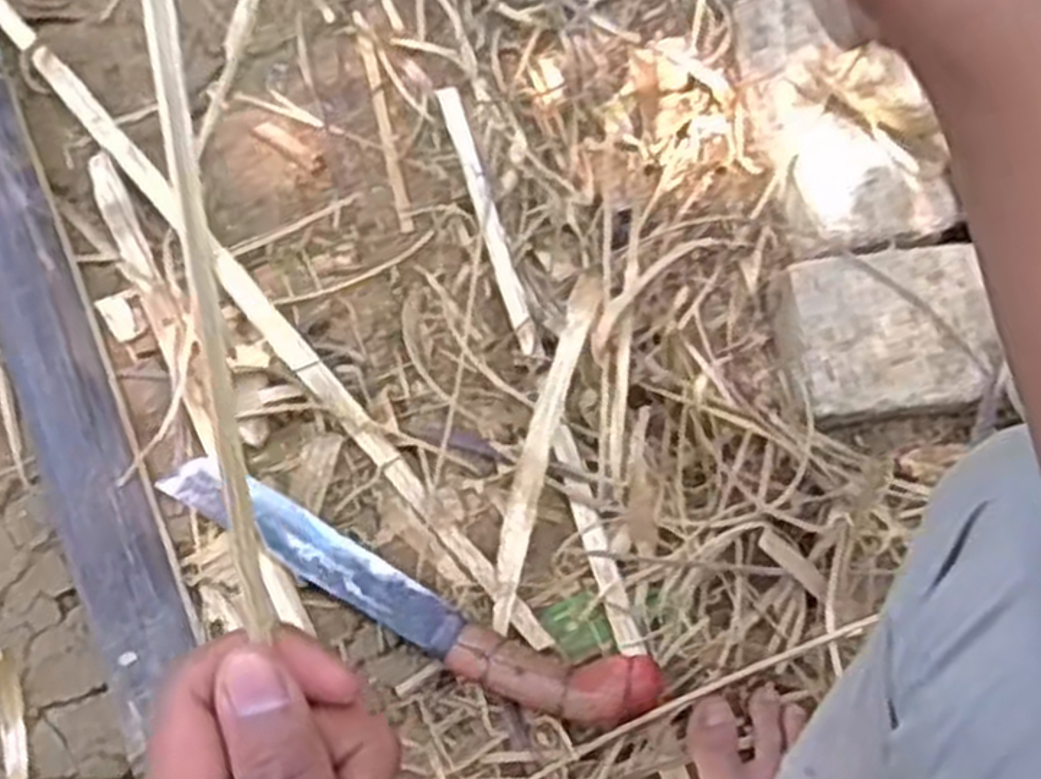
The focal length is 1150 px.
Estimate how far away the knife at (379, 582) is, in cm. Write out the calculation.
Edges: (157, 484), (652, 709)
Actual size across the line of sight ≈ 34.8 cm
Size in the image = √((652 − 157)² + (709 − 484)²) = 544 px
Distance from the camera = focal length × actual size / size in the image = 1150 × 34.8 / 544 = 73.6 cm
